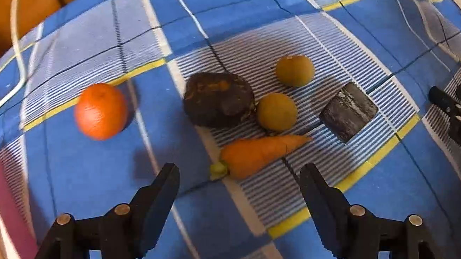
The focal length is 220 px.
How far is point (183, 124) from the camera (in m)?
0.146
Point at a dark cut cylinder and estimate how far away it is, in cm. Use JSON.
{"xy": [349, 111], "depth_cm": 11.9}
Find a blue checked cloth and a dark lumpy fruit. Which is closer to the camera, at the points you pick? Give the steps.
Blue checked cloth: at (241, 11), depth ≈ 20.6 cm
Dark lumpy fruit: at (218, 99), depth ≈ 12.6 cm
Depths: 12.6 < 20.6
Closer to the camera: dark lumpy fruit
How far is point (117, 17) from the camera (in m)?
0.205
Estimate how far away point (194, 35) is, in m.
0.188
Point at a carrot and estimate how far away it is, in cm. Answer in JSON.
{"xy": [262, 154], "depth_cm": 12.1}
